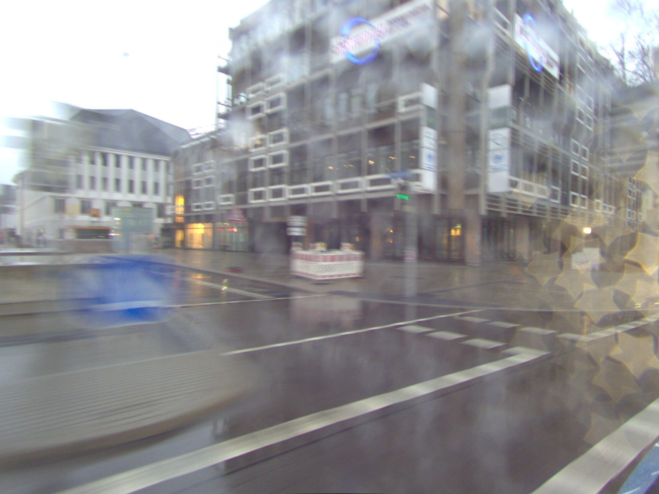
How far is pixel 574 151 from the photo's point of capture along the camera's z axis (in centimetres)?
3111

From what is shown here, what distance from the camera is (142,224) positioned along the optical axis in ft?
124

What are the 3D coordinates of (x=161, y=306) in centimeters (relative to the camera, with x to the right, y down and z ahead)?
(-373, 129, 923)

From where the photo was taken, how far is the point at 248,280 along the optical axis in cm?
1618

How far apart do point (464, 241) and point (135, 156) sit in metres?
49.6

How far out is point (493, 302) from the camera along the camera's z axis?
10.8 meters

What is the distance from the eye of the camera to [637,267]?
23.2m

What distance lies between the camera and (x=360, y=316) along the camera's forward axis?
16.0m

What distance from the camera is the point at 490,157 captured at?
20568mm

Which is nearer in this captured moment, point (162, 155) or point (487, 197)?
point (487, 197)

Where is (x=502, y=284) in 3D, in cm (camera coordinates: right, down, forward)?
(621, 130, 1450)

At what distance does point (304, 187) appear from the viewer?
30.1 meters

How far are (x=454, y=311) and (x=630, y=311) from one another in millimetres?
4750

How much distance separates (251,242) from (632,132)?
105 ft

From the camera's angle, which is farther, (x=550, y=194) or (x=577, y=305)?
(x=550, y=194)

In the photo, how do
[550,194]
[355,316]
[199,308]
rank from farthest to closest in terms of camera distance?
[550,194] > [355,316] > [199,308]

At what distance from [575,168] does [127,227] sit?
37879 mm

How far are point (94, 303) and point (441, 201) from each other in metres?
20.4

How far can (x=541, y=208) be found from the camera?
29321 mm

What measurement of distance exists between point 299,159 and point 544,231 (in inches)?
968

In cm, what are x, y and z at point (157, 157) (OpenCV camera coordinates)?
(-2533, -1270, 6068)

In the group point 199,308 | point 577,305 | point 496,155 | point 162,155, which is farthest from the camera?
point 162,155

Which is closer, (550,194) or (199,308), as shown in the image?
(199,308)
